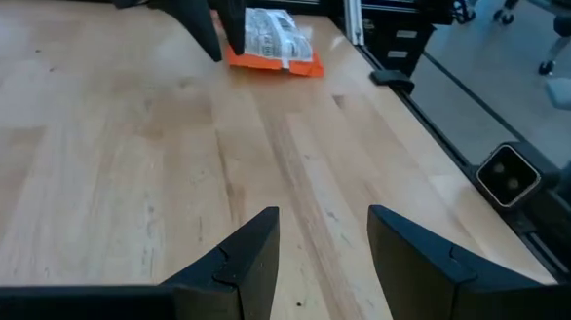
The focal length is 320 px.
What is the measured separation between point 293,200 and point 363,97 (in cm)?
19.1

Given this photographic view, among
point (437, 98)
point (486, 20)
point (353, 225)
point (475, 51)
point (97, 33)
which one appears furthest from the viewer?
point (486, 20)

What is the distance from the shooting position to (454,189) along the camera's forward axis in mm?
291

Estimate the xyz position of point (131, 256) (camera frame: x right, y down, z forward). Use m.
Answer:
(-0.098, 0.062, 0.202)

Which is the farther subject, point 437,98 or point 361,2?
point 437,98

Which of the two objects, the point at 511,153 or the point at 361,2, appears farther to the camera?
the point at 361,2

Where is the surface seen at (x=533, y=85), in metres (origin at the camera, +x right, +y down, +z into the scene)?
(2.105, -0.636, 2.606)

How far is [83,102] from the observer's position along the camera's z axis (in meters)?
0.300

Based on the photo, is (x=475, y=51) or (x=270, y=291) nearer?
(x=270, y=291)

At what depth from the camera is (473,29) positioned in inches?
132.87

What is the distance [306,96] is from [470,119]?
7.044ft

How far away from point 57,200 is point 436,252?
0.246 m

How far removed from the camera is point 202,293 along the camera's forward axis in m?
0.042

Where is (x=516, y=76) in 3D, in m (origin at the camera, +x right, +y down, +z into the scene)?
(2.020, -0.731, 2.685)

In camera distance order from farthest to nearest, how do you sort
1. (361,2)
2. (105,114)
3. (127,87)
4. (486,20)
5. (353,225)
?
(486,20) → (361,2) → (127,87) → (105,114) → (353,225)

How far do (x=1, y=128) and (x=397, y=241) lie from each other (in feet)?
1.052

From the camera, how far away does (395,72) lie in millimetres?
429

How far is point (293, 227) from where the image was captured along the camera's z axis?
9.27 inches

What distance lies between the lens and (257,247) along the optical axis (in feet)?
0.243

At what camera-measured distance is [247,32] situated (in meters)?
0.379

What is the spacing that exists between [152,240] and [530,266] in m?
0.285

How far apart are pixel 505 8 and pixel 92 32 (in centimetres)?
416.7

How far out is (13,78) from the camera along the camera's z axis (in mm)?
308
